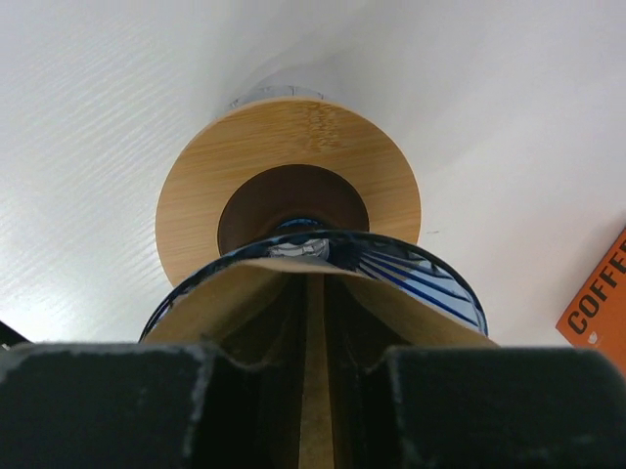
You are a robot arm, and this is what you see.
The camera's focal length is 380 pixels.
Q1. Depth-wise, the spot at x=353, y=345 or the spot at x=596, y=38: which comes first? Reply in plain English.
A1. The spot at x=353, y=345.

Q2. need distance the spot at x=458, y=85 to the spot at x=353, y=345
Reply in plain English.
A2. Looks like 24.1 cm.

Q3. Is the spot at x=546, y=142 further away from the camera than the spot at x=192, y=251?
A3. Yes

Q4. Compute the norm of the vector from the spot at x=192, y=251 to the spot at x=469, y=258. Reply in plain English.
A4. Estimated: 24.6 cm.

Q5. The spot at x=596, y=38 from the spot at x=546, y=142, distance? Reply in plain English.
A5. Close to 7.3 cm.

